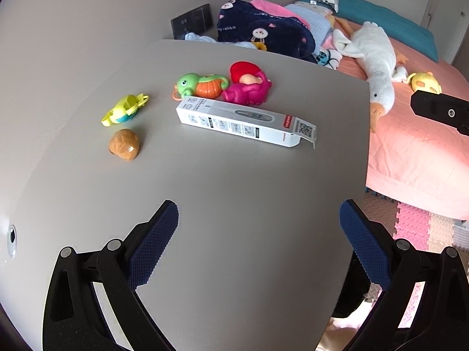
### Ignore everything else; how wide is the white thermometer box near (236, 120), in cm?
3.5 cm

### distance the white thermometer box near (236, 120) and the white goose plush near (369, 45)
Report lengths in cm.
93.0 cm

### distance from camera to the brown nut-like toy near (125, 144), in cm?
19.2 cm

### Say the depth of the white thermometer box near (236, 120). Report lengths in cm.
21.5 cm

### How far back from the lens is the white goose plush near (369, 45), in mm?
774 mm

